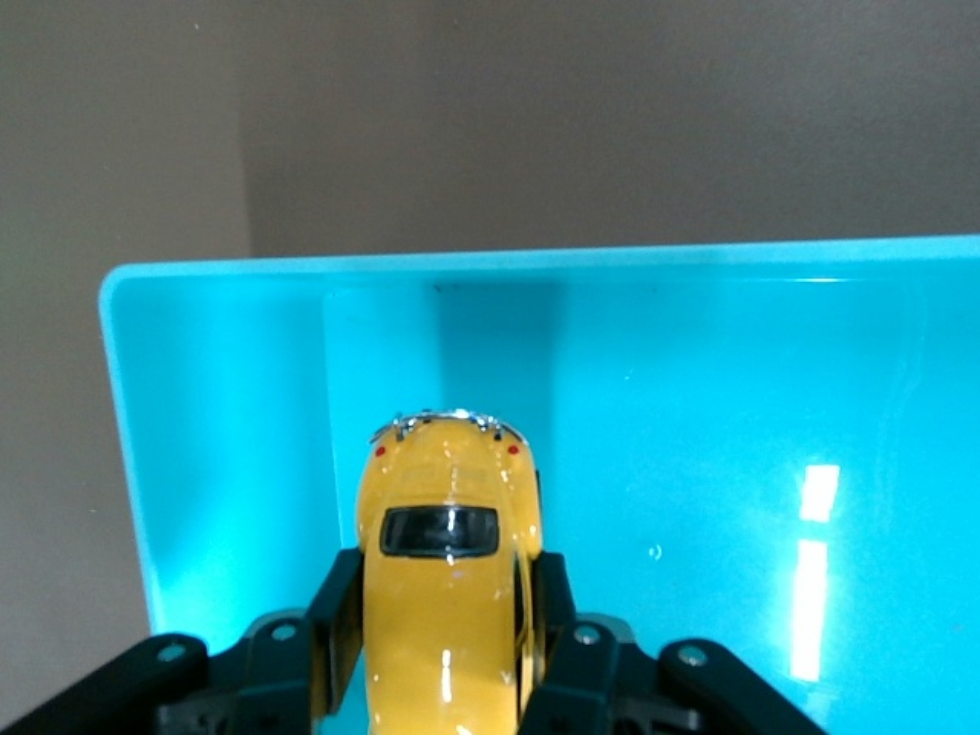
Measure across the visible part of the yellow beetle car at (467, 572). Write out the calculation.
True size ~ 3.8 cm
Edge pixels: (365, 574), (531, 572)
Apparent size = sqrt((531 - 365)**2 + (574 - 572)**2) = 166 px
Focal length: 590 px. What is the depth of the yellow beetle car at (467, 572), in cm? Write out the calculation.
Depth = focal length * true size / apparent size = 590 * 3.8 / 166 = 13.5 cm
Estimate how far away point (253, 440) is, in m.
0.24
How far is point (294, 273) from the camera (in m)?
0.18
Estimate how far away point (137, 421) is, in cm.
18.7
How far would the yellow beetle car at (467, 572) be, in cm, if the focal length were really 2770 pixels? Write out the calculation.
Depth = focal length * true size / apparent size = 2770 * 3.8 / 166 = 63.4 cm
